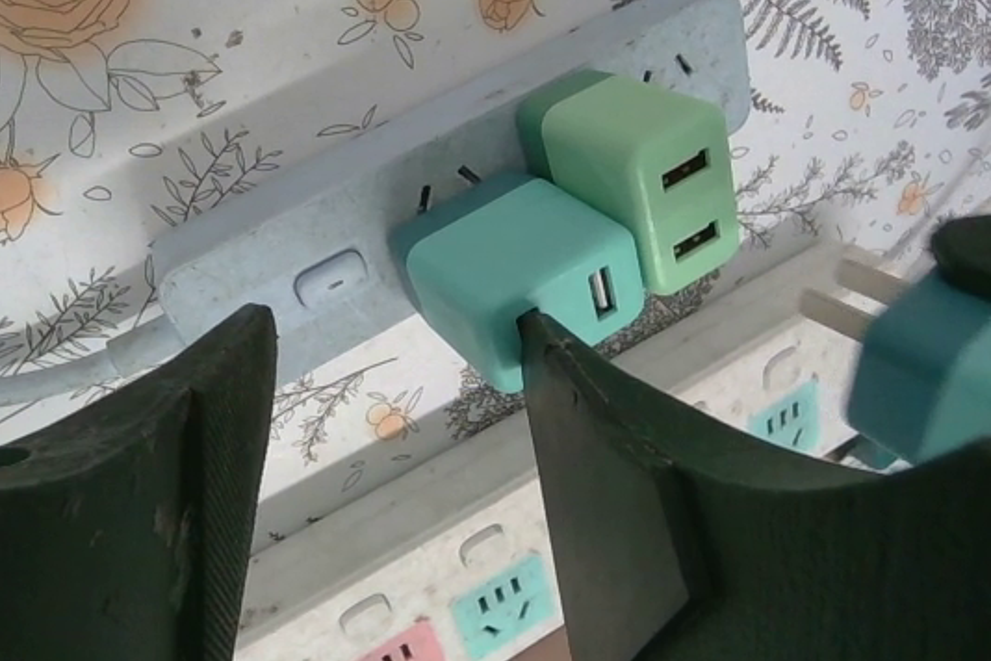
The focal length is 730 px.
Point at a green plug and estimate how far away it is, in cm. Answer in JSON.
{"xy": [628, 173], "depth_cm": 14.8}
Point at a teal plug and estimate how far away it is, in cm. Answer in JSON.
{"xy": [518, 275], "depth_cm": 14.6}
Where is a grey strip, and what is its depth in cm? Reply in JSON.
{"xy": [360, 203], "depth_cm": 17.4}
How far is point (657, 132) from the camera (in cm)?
14.5
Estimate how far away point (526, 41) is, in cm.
20.9
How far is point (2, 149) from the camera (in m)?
0.17
